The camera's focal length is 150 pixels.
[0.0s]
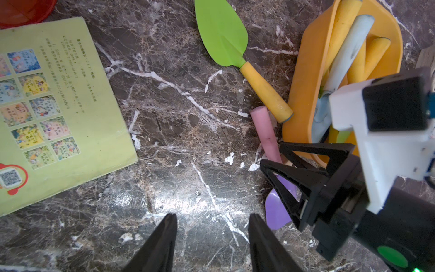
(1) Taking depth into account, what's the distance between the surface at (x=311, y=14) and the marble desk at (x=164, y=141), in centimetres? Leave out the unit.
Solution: 33.2
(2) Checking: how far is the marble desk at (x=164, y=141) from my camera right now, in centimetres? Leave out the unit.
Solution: 21.1
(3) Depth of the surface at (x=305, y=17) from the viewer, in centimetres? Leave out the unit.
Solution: 27.2
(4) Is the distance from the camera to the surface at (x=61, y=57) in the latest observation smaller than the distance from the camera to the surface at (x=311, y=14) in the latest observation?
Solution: yes
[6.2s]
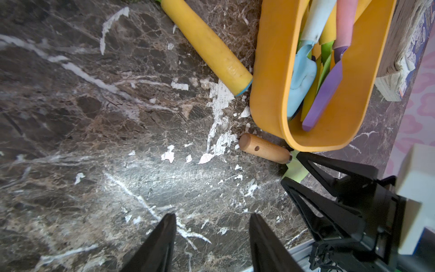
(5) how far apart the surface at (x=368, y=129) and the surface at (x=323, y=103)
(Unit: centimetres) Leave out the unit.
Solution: 31.8
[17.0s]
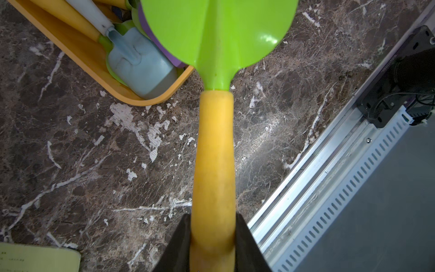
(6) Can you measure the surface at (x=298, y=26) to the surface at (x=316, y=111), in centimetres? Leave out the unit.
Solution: 14.7
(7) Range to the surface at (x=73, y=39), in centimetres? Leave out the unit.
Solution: 19.1
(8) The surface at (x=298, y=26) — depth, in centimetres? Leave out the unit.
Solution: 27.1
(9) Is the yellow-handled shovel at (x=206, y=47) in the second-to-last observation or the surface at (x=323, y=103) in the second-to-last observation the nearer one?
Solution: yellow-handled shovel at (x=206, y=47) in the second-to-last observation
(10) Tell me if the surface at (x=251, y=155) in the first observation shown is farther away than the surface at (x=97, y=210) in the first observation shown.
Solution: yes
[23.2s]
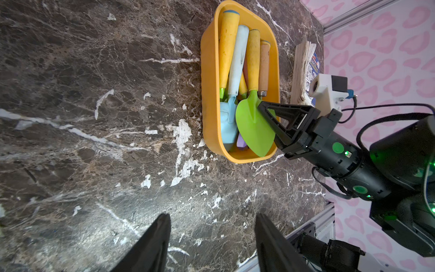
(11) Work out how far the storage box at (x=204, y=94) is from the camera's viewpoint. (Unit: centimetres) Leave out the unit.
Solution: 26.3
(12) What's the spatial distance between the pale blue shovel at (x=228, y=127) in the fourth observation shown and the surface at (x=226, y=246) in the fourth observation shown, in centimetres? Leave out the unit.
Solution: 23.1
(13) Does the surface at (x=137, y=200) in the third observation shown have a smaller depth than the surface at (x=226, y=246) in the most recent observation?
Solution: yes
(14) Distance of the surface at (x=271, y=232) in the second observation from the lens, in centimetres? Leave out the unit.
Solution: 7.6
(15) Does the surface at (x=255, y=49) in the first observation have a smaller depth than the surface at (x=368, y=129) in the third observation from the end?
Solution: yes
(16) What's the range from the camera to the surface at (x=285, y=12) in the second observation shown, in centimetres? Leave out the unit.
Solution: 13.3
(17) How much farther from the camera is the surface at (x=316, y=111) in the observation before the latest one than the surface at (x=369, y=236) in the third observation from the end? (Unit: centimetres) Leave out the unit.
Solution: 13.7
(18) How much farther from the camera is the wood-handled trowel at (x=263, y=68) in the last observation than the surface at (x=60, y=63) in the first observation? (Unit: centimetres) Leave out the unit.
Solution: 11.1
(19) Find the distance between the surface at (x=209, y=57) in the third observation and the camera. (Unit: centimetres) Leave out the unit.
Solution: 6.8
